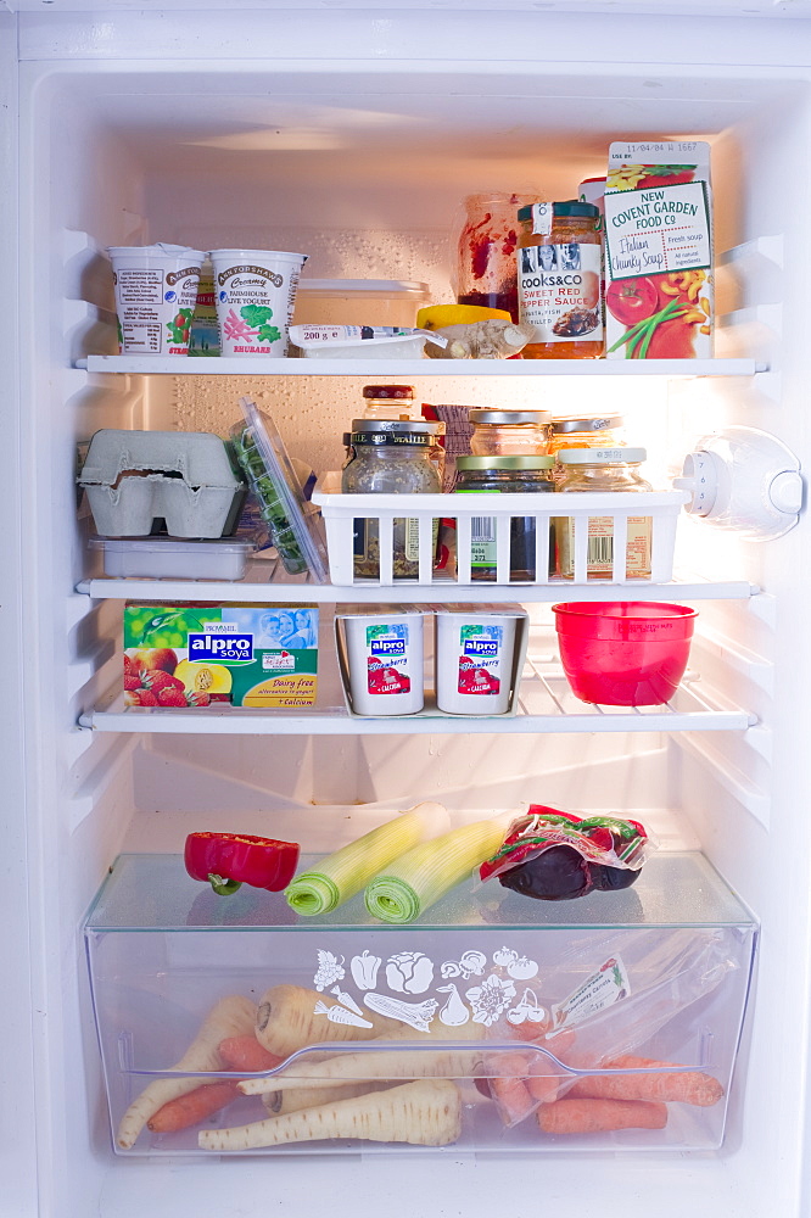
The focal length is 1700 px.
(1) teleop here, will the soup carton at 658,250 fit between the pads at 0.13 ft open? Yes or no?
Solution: No.
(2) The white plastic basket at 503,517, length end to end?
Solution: 0.8 ft.
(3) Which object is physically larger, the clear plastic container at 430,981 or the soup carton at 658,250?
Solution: The clear plastic container.
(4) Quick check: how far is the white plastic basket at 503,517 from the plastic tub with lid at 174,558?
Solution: 0.8 ft.
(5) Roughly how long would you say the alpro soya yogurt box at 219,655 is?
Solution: 0.5 ft.
